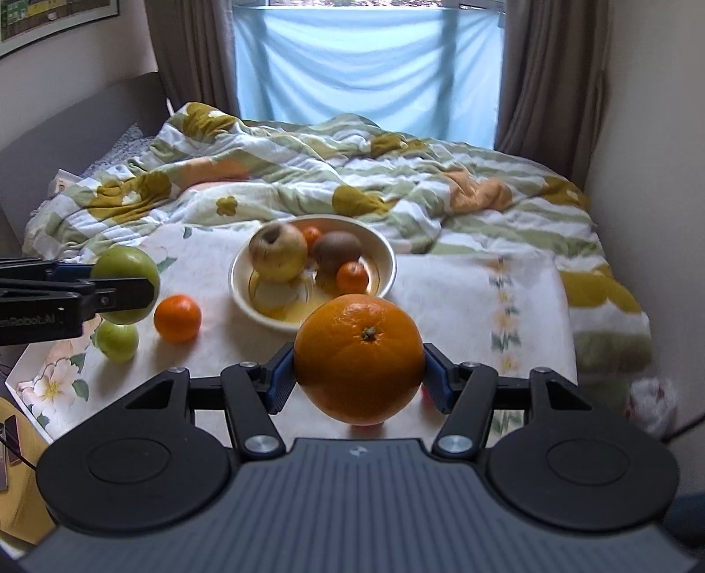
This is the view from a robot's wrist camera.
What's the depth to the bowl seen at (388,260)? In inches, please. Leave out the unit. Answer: 15.3
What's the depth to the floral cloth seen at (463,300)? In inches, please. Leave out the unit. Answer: 14.8
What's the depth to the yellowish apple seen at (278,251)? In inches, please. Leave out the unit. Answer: 13.9
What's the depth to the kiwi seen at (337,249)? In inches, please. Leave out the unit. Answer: 15.1
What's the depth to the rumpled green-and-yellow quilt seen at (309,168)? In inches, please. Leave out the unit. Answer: 38.0
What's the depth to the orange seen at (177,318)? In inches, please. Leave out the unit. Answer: 12.2
